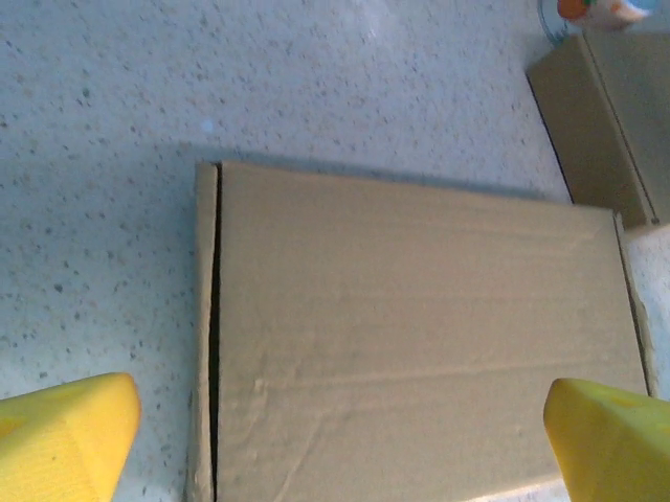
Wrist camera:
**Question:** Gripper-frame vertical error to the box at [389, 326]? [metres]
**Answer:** You'd move 0.051 m down.

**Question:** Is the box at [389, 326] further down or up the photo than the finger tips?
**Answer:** The box at [389, 326] is further up in the photo.

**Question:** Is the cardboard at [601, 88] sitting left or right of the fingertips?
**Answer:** Right for the cardboard at [601, 88].

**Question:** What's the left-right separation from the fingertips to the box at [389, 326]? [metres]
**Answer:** 0.024 m right, approximately.

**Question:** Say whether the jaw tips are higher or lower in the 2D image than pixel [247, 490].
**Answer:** The jaw tips are higher in the 2D image.

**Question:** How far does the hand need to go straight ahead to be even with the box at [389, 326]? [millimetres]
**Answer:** Roughly 94 mm.

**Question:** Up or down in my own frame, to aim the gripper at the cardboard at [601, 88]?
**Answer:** Move up.

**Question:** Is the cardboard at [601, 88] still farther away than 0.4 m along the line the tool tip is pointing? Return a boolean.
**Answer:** False

